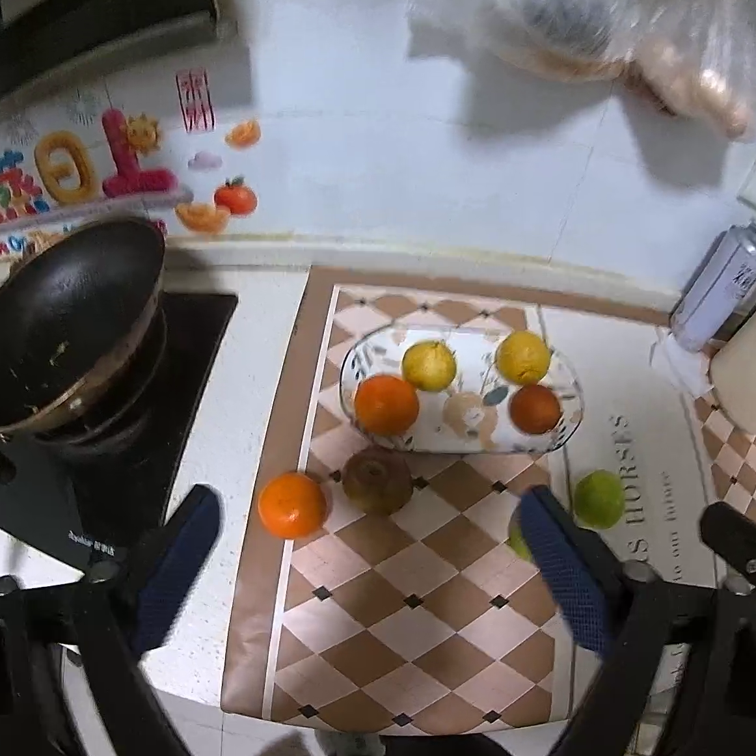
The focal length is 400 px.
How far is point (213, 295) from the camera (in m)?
0.520
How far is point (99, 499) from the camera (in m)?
0.349
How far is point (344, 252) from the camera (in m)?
0.528
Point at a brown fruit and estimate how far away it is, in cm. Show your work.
Position in the image: (378, 479)
Opposite edges: (358, 452), (397, 511)
Size in pixels = sqrt((397 - 358)^2 + (511 - 452)^2) = 71 px
True size: about 6.2 cm
Depth = focal length * true size / size in pixels = 400 * 6.2 / 71 = 34.9 cm
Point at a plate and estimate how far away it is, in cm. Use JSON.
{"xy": [570, 418], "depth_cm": 40.0}
